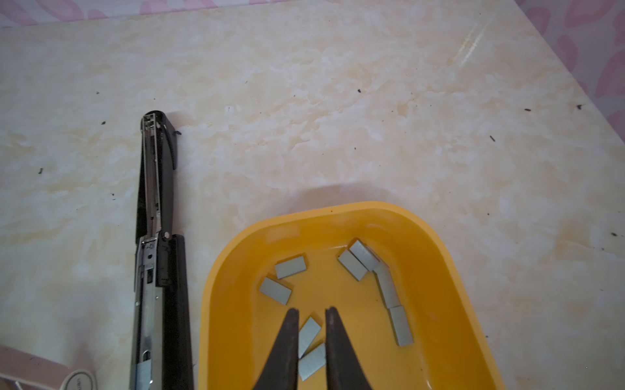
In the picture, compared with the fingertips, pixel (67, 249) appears higher.
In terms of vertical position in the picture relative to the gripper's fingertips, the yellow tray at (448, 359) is further down.
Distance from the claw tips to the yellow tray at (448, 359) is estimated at 12.9 cm.
